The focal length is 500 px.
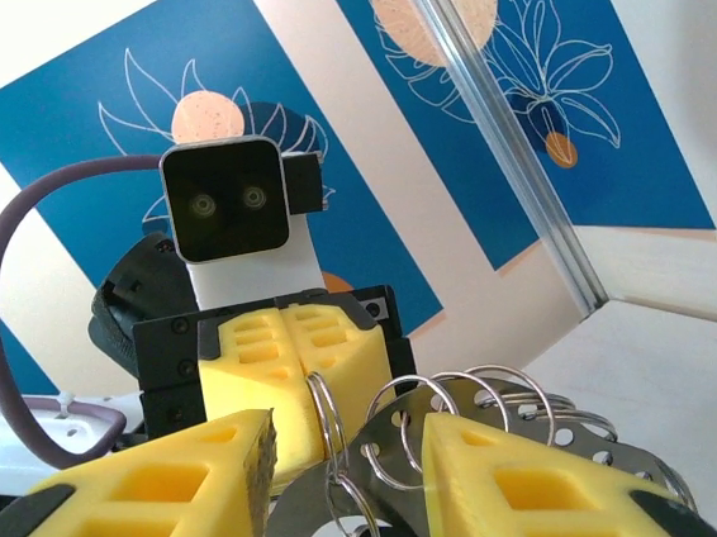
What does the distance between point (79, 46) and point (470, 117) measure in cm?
57.7

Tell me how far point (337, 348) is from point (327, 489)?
1.31 inches

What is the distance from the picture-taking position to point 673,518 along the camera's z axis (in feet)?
0.198

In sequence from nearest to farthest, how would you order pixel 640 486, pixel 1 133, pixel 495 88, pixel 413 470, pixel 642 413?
pixel 640 486 → pixel 413 470 → pixel 642 413 → pixel 1 133 → pixel 495 88

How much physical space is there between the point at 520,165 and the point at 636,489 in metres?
0.790

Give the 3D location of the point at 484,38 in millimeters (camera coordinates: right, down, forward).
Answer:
(186, -339, 728)

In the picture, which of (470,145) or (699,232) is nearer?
(699,232)

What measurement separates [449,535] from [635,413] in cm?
61.1

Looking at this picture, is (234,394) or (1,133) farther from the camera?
(1,133)

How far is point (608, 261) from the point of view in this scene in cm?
79.3

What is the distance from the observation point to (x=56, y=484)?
64mm

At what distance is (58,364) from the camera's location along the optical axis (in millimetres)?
676

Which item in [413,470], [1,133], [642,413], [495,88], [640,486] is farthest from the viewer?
[495,88]

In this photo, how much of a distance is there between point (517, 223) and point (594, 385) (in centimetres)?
28.8

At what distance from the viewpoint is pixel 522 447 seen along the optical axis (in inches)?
3.02

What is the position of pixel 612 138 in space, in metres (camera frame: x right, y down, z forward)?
(0.322, -0.165, 0.633)

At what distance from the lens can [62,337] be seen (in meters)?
0.674

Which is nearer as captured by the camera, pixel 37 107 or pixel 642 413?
pixel 642 413

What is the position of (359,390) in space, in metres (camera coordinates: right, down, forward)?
(0.000, 0.029, 0.121)

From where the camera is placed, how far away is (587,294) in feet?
2.813

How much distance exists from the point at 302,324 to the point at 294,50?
0.662 m

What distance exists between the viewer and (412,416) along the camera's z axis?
0.122m

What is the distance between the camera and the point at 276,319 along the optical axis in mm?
155
